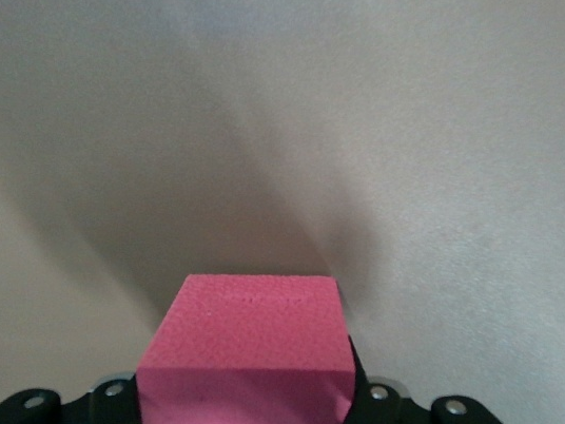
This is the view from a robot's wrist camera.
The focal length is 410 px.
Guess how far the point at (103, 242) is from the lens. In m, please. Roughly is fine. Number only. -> 0.18
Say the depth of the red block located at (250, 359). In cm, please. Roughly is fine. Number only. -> 11
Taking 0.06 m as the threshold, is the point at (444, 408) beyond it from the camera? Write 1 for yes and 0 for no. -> 1
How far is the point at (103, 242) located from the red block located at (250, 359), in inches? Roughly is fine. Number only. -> 4
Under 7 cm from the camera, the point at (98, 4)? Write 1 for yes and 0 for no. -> 0
